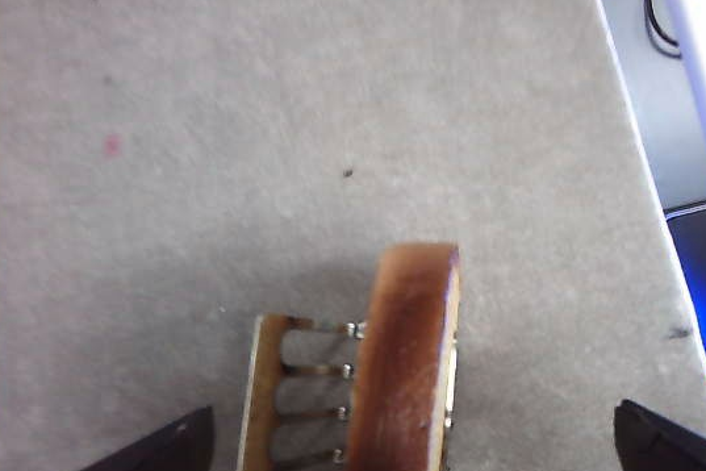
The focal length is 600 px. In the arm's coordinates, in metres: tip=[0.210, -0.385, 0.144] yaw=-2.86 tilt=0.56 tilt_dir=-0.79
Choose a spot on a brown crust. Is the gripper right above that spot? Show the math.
Brown crust: at (406, 315)
Going straight down, the gripper lands at: (505, 400)
Offset right in the image ≈ -0.001 m
Offset up in the image ≈ 0.024 m
Image right, in the arm's axes = (cos(yaw), sin(yaw)) = (cos(-2.86), sin(-2.86)) = (-0.961, -0.278)
Image up, in the arm's axes = (-sin(yaw), cos(yaw)) = (0.278, -0.961)
Move = offset right × image right + offset up × image up = -0.001 × (-0.961, -0.278) + 0.024 × (0.278, -0.961) = (0.008, -0.023) m
New position = tip + move = (0.210, -0.385) + (0.008, -0.023) = (0.218, -0.408) m
Distance to move = √(0.008² + (-0.023)²) = 0.024 m
Lined up (within 0.02 m)? 0.024 ≥ 0.02, so no
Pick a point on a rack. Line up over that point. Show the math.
Rack: at (268, 420)
Going straight down, the gripper lands at: (505, 400)
Offset right in the image ≈ -0.083 m
Offset up in the image ≈ -0.005 m
Image right, in the arm's axes = (cos(yaw), sin(yaw)) = (cos(-2.86), sin(-2.86)) = (-0.961, -0.278)
Image up, in the arm's axes = (-sin(yaw), cos(yaw)) = (0.278, -0.961)
Move = offset right × image right + offset up × image up = -0.083 × (-0.961, -0.278) + (-0.005) × (0.278, -0.961) = (0.078, 0.028) m
New position = tip + move = (0.210, -0.385) + (0.078, 0.028) = (0.288, -0.357) m
Distance to move = √(0.078² + 0.028²) = 0.083 m
Lined up already (within 0.02 m)? 0.083 ≥ 0.02, so no
